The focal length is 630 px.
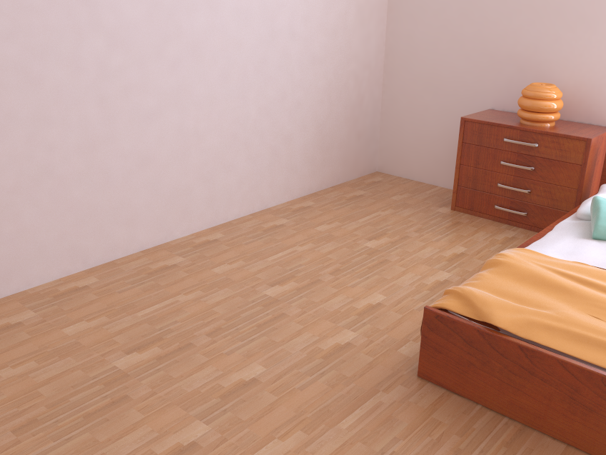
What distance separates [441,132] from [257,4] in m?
1.66

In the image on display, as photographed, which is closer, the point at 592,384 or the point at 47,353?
the point at 592,384

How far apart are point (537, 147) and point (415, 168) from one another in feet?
3.95

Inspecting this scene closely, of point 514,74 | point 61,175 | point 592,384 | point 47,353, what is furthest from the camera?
point 514,74

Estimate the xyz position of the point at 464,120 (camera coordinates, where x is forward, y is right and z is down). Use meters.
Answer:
(3.95, 1.01, -0.67)

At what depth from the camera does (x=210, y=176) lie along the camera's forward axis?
3696mm

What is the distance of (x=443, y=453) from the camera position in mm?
1990

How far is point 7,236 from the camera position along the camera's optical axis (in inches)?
113

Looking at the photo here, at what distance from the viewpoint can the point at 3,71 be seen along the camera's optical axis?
8.79 ft

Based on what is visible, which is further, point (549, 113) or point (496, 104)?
point (496, 104)

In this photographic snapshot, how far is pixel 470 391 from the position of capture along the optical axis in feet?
7.34

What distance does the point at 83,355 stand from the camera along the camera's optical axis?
8.18 ft

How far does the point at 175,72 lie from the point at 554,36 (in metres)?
2.30

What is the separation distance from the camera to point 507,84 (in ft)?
13.5

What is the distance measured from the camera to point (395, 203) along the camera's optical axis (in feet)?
14.1

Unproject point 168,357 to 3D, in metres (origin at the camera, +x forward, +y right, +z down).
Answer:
(2.49, -0.53, 0.51)

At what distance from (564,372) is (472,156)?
2.22 metres

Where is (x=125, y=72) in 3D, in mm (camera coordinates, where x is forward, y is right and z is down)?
(3105, -862, -752)

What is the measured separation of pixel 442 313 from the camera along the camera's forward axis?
223 centimetres

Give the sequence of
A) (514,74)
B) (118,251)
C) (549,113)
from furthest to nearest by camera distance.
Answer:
(514,74), (549,113), (118,251)

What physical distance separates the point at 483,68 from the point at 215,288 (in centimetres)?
242

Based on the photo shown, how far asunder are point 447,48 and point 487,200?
1135 mm

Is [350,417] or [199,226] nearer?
[350,417]
